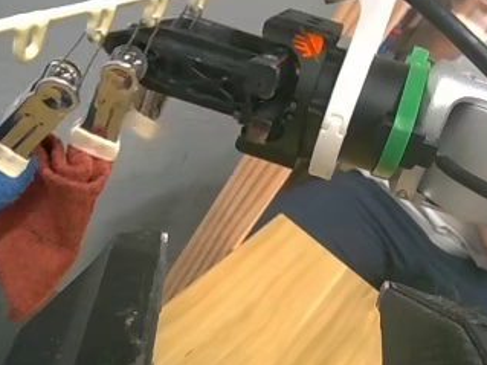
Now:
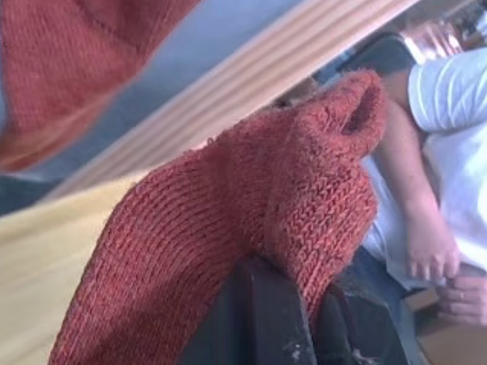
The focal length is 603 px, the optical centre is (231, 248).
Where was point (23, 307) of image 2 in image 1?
out of view
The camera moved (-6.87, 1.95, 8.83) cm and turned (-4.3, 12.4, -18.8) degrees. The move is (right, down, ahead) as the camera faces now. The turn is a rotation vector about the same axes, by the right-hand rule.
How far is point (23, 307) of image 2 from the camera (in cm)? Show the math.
In image 1: out of view, so can't triangulate
Estimated depth ≈ 34.6 cm
